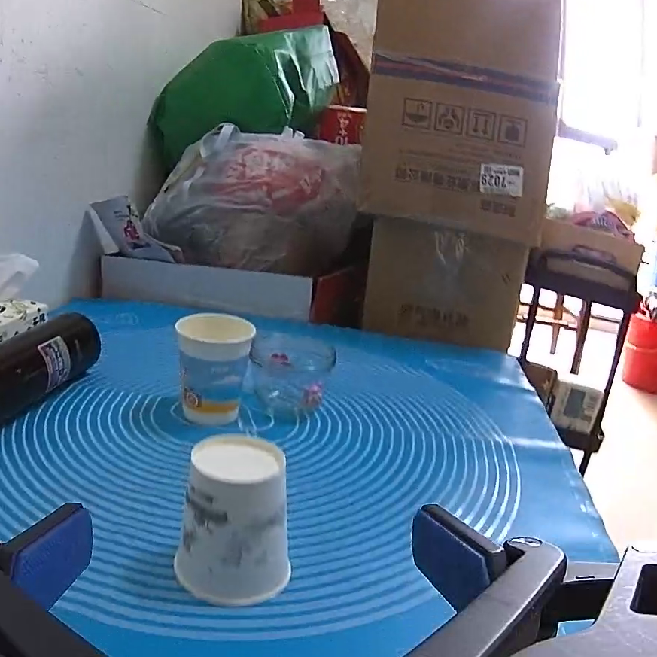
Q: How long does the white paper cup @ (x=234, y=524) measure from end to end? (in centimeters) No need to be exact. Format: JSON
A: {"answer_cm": 10}
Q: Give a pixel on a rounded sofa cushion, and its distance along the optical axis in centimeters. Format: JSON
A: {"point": null, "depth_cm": null}
